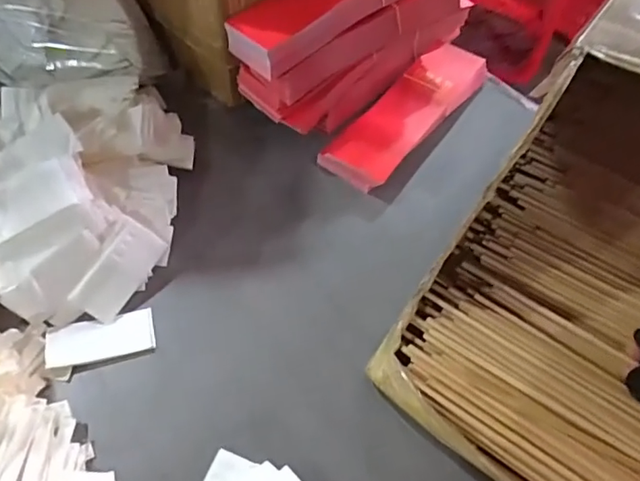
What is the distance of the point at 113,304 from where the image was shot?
0.518m

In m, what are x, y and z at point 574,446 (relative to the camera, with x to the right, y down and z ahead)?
(0.198, 0.160, 0.417)

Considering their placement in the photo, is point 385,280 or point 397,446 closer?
point 397,446

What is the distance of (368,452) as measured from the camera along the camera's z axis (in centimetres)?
45.7

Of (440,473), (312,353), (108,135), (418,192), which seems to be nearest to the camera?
(440,473)

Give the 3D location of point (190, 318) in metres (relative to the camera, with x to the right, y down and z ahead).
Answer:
(-0.126, 0.076, 0.521)

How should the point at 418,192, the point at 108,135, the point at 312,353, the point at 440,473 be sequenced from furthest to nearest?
the point at 418,192, the point at 108,135, the point at 312,353, the point at 440,473

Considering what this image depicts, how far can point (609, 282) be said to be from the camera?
1.712 feet

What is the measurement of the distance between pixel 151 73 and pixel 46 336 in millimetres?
365

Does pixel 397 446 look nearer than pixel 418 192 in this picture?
Yes

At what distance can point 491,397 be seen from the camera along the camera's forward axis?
43.9 centimetres

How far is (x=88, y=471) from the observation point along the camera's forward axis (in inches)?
16.98

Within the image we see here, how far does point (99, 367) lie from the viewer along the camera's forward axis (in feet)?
1.612

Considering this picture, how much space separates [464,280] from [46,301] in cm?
39.4

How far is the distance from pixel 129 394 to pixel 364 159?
0.355 metres

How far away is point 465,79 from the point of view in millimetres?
714

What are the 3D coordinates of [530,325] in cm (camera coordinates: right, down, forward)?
(18.7, 7.6, 47.8)

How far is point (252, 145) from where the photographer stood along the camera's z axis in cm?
63.8

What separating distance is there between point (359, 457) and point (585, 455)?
0.581 ft

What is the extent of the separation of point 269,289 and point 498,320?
0.715 ft

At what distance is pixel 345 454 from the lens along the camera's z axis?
0.455 m

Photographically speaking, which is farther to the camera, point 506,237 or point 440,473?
point 506,237

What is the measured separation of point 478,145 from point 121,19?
1.489ft
